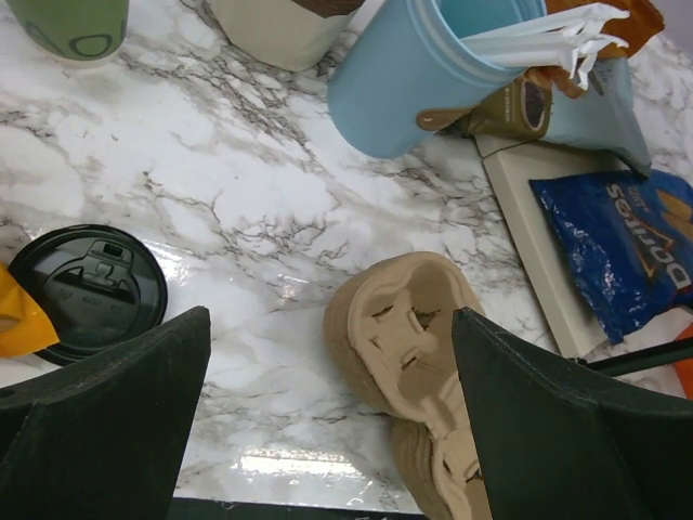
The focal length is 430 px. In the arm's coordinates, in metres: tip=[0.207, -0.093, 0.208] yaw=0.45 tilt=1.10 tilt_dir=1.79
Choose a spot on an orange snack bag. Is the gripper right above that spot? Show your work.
Orange snack bag: pixel (27, 330)
Where the gripper would land: (235, 331)
Offset right in the image ≈ -0.126 m
Offset up in the image ≈ -0.001 m
Image right, in the arm's axes = (cos(yaw), sin(yaw)) = (cos(0.45), sin(0.45)) = (0.900, 0.435)
Image up, in the arm's axes = (-sin(yaw), cos(yaw)) = (-0.435, 0.900)
Move = offset right × image right + offset up × image up = -0.126 × (0.900, 0.435) + (-0.001) × (-0.435, 0.900) = (-0.113, -0.056) m
Target = tip + move = (0.207, -0.093) + (-0.113, -0.056) = (0.094, -0.149) m
Distance to move = √((-0.113)² + (-0.056)²) = 0.126 m
Lined up (within 0.02 m)? 0.126 ≥ 0.02, so no
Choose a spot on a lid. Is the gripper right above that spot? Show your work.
Lid: pixel (94, 278)
Where the gripper would land: (235, 331)
Offset right in the image ≈ -0.097 m
Offset up in the image ≈ 0.034 m
Image right, in the arm's axes = (cos(yaw), sin(yaw)) = (cos(0.45), sin(0.45)) = (0.900, 0.435)
Image up, in the arm's axes = (-sin(yaw), cos(yaw)) = (-0.435, 0.900)
Move = offset right × image right + offset up × image up = -0.097 × (0.900, 0.435) + 0.034 × (-0.435, 0.900) = (-0.102, -0.012) m
Target = tip + move = (0.207, -0.093) + (-0.102, -0.012) = (0.105, -0.105) m
Distance to move = √((-0.102)² + (-0.012)²) = 0.103 m
Lined up (within 0.02 m)? 0.103 ≥ 0.02, so no
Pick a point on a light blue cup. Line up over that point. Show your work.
Light blue cup: pixel (407, 67)
Where the gripper would land: (235, 331)
Offset right in the image ≈ 0.092 m
Offset up in the image ≈ 0.181 m
Image right, in the arm's axes = (cos(yaw), sin(yaw)) = (cos(0.45), sin(0.45)) = (0.900, 0.435)
Image up, in the arm's axes = (-sin(yaw), cos(yaw)) = (-0.435, 0.900)
Move = offset right × image right + offset up × image up = 0.092 × (0.900, 0.435) + 0.181 × (-0.435, 0.900) = (0.004, 0.203) m
Target = tip + move = (0.207, -0.093) + (0.004, 0.203) = (0.211, 0.110) m
Distance to move = √(0.004² + 0.203²) = 0.203 m
Lined up before moving (within 0.02 m)? 0.203 ≥ 0.02, so no
